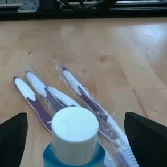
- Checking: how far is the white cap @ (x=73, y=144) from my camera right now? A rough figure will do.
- 8 cm
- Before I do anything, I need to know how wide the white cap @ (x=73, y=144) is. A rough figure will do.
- 2 cm
